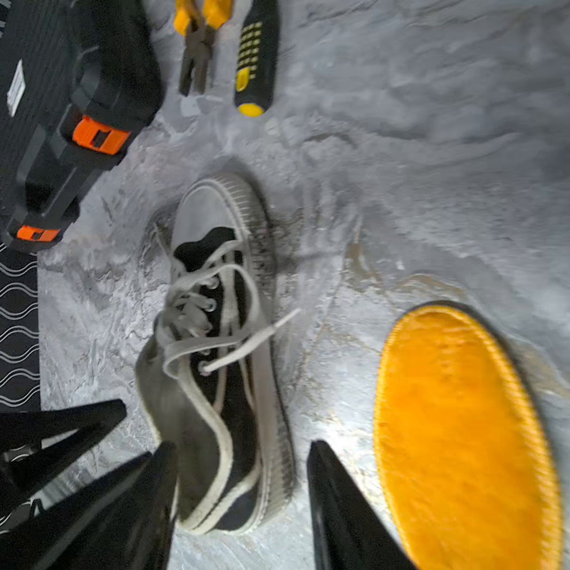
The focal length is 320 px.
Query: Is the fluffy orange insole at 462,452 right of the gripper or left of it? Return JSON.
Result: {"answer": "right"}
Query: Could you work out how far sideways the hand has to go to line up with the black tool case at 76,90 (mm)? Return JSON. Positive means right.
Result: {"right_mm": -162}
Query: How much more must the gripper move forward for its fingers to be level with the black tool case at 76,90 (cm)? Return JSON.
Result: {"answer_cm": 28.0}
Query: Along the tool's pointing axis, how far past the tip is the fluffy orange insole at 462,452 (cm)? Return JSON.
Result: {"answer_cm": 4.8}
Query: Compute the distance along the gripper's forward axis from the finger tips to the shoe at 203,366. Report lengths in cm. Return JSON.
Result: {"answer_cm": 9.5}
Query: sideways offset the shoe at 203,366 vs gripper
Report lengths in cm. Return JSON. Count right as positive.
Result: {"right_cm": -2.8}
